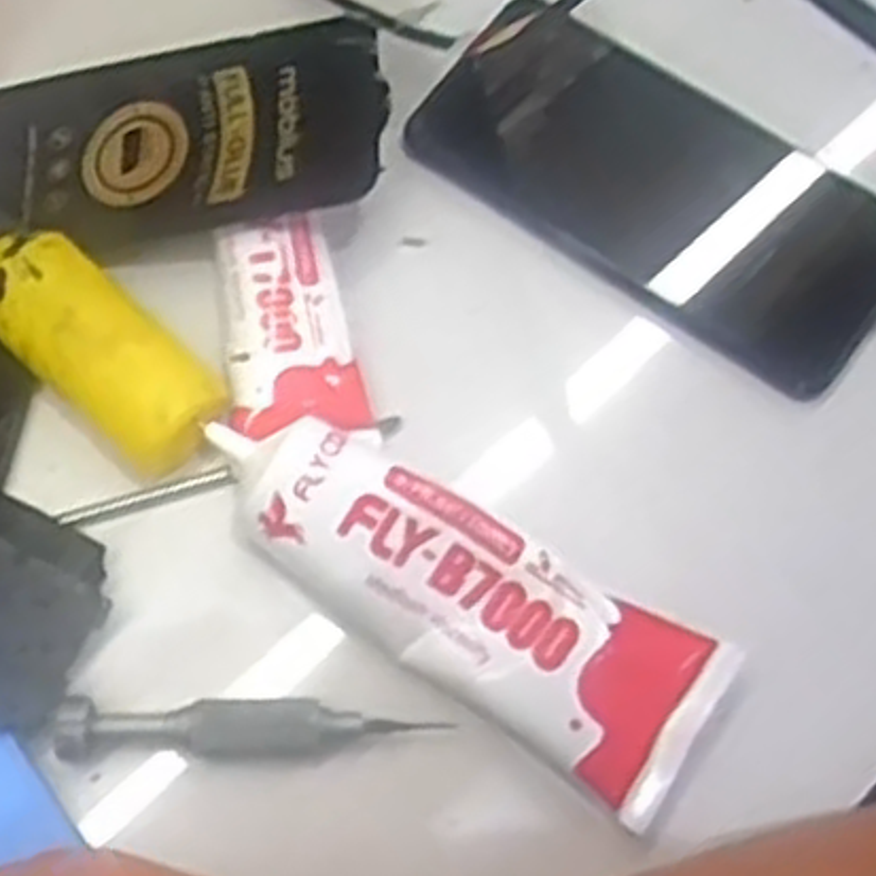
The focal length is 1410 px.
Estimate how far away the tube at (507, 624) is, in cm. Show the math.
Edge pixels: (209, 431), (708, 723)
True size across the line of sight: about 16.3 cm
Apparent size = sqrt((708 - 209)^2 + (723 - 431)^2) = 578 px
Distance from the camera = focal length * true size / apparent size = 1410 * 16.3 / 578 = 39.8 cm
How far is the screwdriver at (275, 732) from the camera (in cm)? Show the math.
Edge pixels: (48, 727), (453, 727)
True size across the line of sight: about 11.3 cm
Apparent size = 453 - 48 = 405 px
Distance from the camera = focal length * true size / apparent size = 1410 * 11.3 / 405 = 39.3 cm
